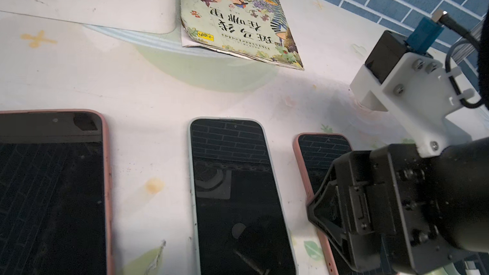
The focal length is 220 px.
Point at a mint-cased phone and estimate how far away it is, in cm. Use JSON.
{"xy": [241, 211], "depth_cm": 17.4}
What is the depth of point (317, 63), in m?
0.34
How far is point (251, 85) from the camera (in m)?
0.26
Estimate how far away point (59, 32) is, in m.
0.20
